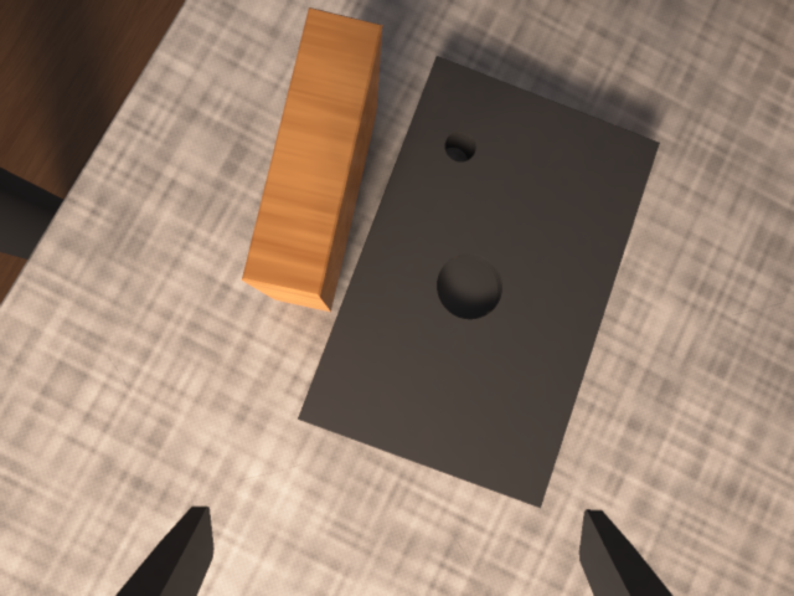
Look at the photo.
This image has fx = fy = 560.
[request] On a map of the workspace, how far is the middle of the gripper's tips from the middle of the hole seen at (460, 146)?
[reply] 5.3 inches.
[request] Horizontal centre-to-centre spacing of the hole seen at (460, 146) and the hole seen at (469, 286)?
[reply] 2.5 inches.
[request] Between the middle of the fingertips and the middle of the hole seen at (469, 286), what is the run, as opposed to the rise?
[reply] 3.1 inches.
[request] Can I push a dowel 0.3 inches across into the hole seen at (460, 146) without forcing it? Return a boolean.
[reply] True
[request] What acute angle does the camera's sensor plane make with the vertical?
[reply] 83 deg.
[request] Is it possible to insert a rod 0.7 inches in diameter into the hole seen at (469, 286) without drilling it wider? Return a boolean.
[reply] True
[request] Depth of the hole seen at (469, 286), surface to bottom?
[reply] 0.4 inches.
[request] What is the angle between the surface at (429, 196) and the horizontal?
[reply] 0 deg.
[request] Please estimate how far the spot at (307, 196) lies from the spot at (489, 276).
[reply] 4.1 inches.
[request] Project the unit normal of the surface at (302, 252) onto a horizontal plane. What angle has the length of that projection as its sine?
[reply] 0 deg.
